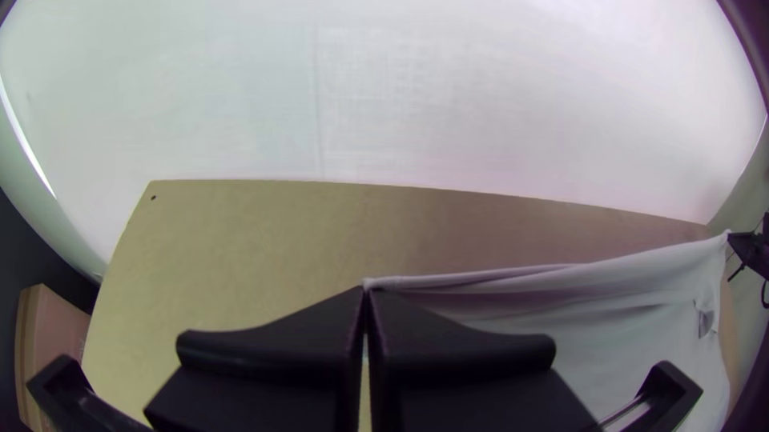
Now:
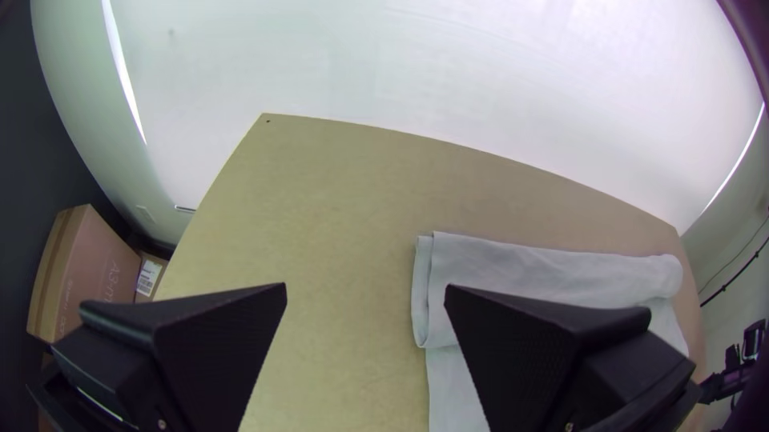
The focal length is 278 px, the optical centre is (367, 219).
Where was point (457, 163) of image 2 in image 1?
[477, 233]
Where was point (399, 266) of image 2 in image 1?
out of view
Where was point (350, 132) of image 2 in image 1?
[271, 200]
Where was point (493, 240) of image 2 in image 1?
hidden
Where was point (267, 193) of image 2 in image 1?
[147, 355]
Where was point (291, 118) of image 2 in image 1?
[184, 183]
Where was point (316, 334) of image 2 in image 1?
out of view
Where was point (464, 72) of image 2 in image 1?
[475, 51]
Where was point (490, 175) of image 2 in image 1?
[534, 244]
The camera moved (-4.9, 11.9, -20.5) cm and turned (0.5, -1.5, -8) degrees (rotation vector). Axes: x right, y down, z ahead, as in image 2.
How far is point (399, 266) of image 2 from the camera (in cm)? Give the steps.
Match in image 1: out of view, so can't triangulate
Estimated depth ≈ 31.0 cm
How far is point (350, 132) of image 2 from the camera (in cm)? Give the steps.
Match in image 1: (271, 200)
Lens distortion: small
Corrected for the turn = (271, 200) rotated by (-0.5, 1.5, 8) degrees = (282, 190)
Parallax in x = 282 - 350 = -68 px
Pixels from centre = 282 - 367 = -85 px
Depth = (focal length · move right - pixels from centre · move ahead) / parallax = (278 · (-4.9) - (-85) · (-20.5)) / (-68) = (-1362.2 - 1742.5) / (-68) = -3104.7 / (-68) = 45.7 cm
